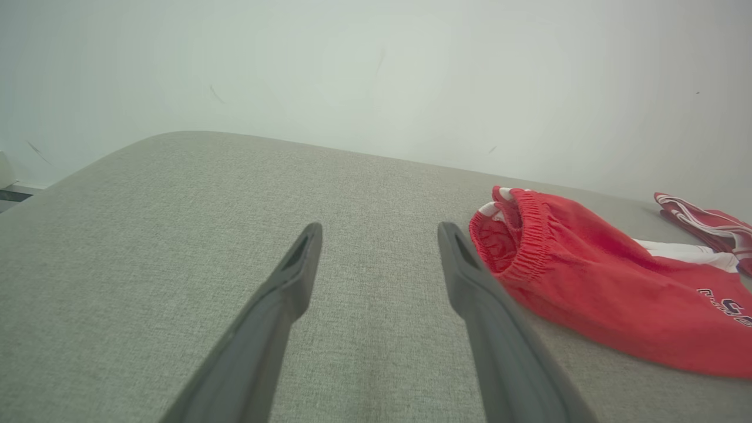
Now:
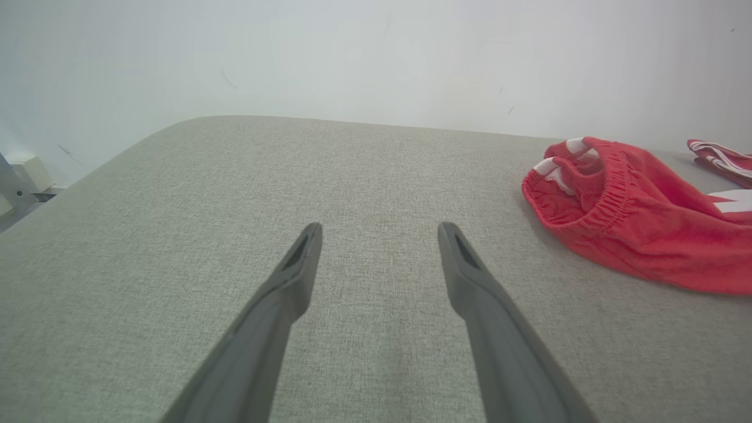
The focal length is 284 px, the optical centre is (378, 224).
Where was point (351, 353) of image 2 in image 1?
[318, 408]
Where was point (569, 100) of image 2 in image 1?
[546, 145]
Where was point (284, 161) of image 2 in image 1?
[266, 189]
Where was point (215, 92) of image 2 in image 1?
[202, 106]
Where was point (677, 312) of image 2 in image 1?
[641, 371]
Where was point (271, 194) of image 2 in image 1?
[249, 224]
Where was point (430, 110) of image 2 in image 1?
[415, 143]
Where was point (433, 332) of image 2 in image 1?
[405, 386]
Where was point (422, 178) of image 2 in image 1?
[403, 217]
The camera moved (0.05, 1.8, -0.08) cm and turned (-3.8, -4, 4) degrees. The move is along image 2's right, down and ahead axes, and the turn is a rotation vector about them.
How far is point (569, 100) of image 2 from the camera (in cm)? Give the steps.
Same point in image 1: (546, 145)
Lens distortion: small
Without the rotation = (546, 145) rotated by (3.8, 4, -4) degrees = (571, 107)
Disparity in y = 107 - 100 = 7 px, too small to triangulate
Estimated depth ~ 57.6 cm
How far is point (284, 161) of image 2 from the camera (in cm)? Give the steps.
Same point in image 1: (266, 189)
Lens distortion: small
Without the rotation = (266, 189) rotated by (3.8, 4, -4) degrees = (285, 178)
Disparity in y = 178 - 161 = 17 px
Pixels from centre = 178 - 224 = -46 px
Depth = (focal length * move down - pixels from centre * move ahead) / disparity = (284 * 1.8 - (-46) * (-0.08)) / 17 = (511.2 - 3.68) / 17 = 507.52 / 17 = 29.9 cm
